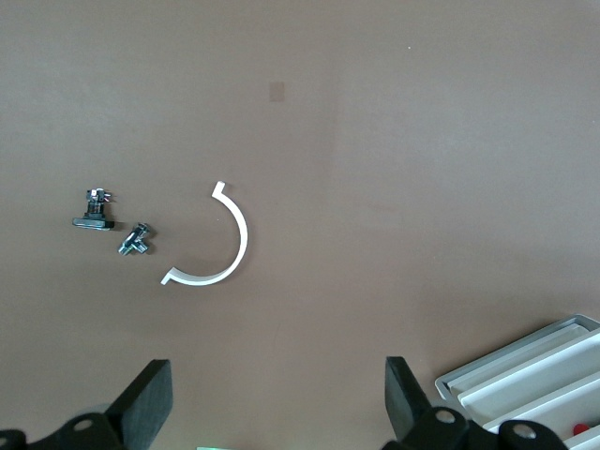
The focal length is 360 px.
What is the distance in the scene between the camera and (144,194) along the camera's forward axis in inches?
23.10

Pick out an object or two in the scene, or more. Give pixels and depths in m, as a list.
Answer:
- white curved strip [244,240]: 0.596 m

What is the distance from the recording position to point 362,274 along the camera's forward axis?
61.5cm

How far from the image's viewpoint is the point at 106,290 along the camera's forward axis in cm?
61.3

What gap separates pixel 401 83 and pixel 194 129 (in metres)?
0.332

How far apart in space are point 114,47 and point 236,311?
1.504 feet

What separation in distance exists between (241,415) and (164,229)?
0.364 metres

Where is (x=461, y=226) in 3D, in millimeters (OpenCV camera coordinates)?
(264, -4, 602)

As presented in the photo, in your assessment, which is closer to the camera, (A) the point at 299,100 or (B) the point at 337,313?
(A) the point at 299,100

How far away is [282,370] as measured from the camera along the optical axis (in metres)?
0.643

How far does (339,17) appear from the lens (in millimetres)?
544

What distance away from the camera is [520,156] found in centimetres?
58.3

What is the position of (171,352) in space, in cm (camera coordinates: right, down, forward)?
(-23.1, 21.7, 63.5)

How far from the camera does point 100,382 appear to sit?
0.643 meters

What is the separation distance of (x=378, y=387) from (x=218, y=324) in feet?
1.005

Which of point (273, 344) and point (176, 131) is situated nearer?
point (176, 131)

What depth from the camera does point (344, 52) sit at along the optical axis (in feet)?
1.814
